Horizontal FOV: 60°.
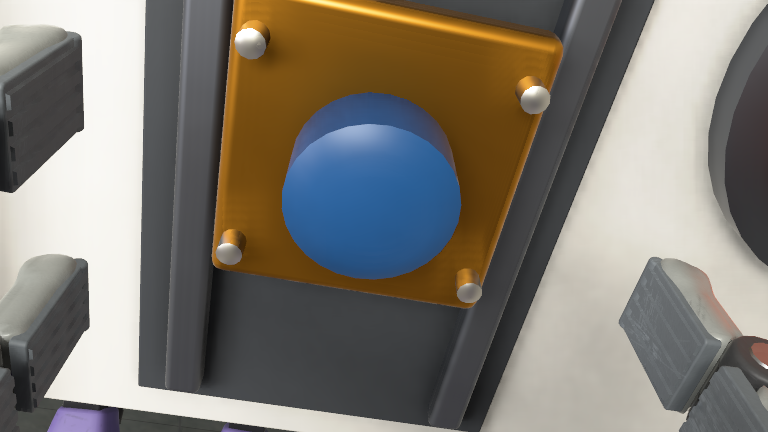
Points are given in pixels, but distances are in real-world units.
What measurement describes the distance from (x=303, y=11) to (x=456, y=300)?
10.6 cm

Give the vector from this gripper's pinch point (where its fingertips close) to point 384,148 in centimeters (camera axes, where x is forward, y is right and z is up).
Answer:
(1.1, 0.3, 2.3)

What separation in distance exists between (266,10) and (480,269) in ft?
0.340

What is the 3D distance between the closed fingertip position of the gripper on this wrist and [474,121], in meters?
0.056

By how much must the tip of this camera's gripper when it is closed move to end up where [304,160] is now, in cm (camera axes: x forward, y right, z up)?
(1.5, -1.8, 2.1)

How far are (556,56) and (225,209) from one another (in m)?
0.107

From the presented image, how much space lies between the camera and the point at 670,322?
0.143m

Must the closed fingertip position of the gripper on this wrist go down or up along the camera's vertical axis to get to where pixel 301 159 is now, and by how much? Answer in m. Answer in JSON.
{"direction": "up", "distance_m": 0.021}

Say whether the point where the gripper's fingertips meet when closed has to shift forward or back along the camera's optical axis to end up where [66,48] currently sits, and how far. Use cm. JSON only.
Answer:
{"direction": "back", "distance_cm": 3.1}

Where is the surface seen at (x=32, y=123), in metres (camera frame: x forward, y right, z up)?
(0.115, -0.061, 0.016)

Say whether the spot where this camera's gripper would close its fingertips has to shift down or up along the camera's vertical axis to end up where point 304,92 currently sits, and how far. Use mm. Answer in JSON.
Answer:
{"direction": "up", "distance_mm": 41}

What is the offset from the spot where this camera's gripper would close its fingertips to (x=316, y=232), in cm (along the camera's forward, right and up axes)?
(2.3, -1.5, 0.2)

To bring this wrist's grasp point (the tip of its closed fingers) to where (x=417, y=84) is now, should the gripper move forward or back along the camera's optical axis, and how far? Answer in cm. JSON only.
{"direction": "forward", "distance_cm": 2.9}

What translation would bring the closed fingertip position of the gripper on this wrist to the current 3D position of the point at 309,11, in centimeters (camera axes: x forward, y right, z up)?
(1.8, -1.7, 6.0)

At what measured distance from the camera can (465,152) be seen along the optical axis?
0.194 meters

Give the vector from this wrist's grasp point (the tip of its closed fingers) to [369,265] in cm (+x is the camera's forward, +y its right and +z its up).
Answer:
(2.8, -0.1, -0.7)

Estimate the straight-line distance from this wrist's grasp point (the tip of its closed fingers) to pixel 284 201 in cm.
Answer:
3.4

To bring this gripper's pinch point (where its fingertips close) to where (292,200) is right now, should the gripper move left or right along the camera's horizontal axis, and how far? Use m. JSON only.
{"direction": "left", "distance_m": 0.021}

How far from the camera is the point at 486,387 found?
0.282m

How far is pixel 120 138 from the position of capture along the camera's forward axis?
8.88 inches
